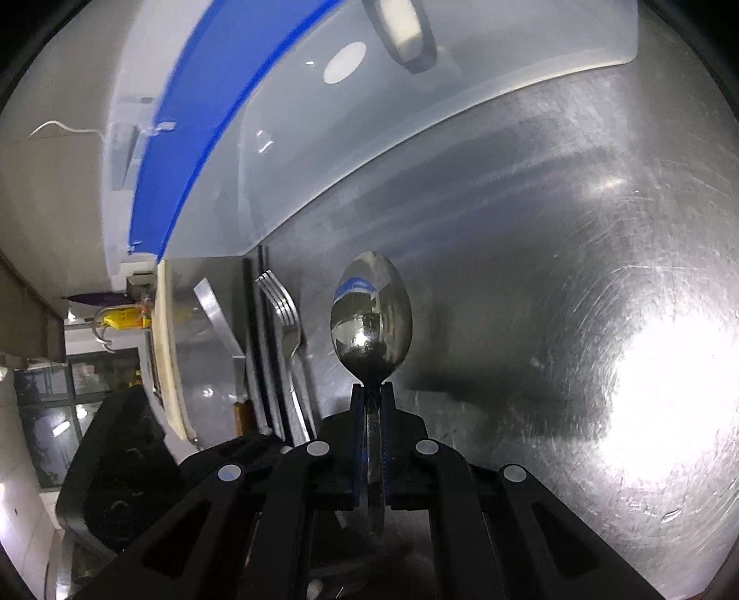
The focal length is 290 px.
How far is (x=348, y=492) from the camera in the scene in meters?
0.063

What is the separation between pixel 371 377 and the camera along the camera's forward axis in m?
0.117

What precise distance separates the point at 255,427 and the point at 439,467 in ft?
0.812

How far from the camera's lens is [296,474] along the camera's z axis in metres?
0.065

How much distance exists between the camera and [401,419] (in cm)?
9.8

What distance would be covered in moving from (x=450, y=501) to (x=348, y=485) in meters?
0.026

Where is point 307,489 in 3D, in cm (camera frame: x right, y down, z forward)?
(-1.5, 4.2, 6.1)

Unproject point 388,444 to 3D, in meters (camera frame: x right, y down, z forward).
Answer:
(0.006, 0.038, 0.083)

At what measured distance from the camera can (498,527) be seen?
5.2 centimetres

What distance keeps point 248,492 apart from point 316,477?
1.9 cm

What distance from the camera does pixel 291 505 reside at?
5.3cm

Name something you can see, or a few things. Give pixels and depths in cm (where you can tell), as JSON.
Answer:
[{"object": "spoon", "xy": [370, 318], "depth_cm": 11.1}, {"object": "steel bench", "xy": [577, 258]}, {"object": "clear plastic box", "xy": [323, 129]}]

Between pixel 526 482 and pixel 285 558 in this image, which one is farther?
pixel 526 482

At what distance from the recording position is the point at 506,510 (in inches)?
2.07

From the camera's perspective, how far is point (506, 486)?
0.058m
